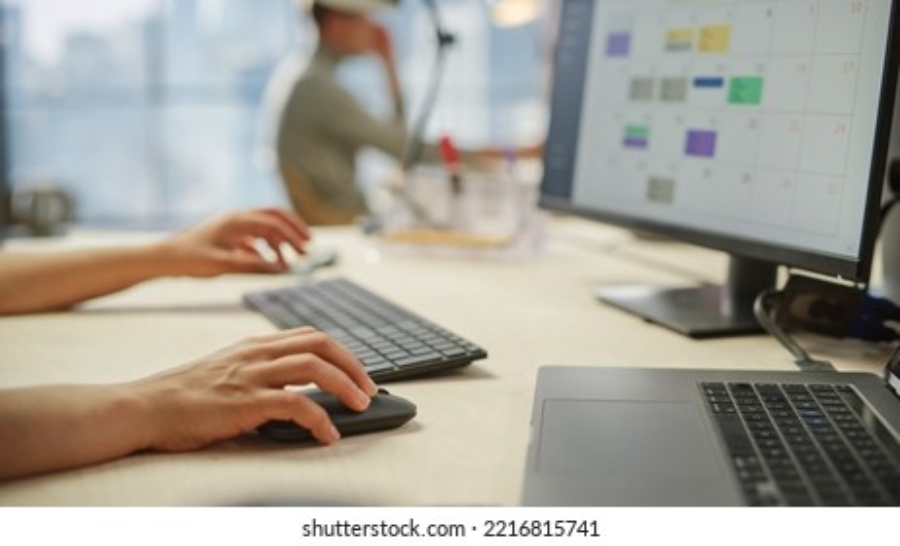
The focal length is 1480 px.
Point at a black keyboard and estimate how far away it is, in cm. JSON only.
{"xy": [369, 328], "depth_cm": 120.3}
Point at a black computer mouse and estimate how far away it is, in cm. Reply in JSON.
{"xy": [345, 418], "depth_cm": 98.2}
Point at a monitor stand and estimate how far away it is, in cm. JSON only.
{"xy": [700, 301], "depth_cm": 137.2}
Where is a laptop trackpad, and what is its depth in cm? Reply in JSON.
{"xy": [632, 453], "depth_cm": 93.7}
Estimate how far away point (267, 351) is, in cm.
100.5
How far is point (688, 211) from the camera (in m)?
1.331
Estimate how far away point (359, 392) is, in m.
0.993
